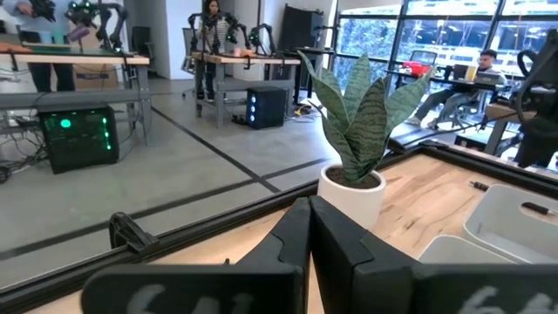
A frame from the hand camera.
Which has the larger distance to the camera, pixel (x=271, y=103) or pixel (x=22, y=19)? pixel (x=271, y=103)
Which is nearer to us in this shot, pixel (x=444, y=190) or pixel (x=239, y=97)? pixel (x=444, y=190)
what's the real distance pixel (x=516, y=28) to pixel (x=123, y=150)
Measure in feet. about 15.4 ft
Can you tell how far pixel (x=123, y=150) is from the camera in feet? about 8.4 ft
Pixel (x=239, y=97) and pixel (x=444, y=190): distance in feet? about 10.8 ft
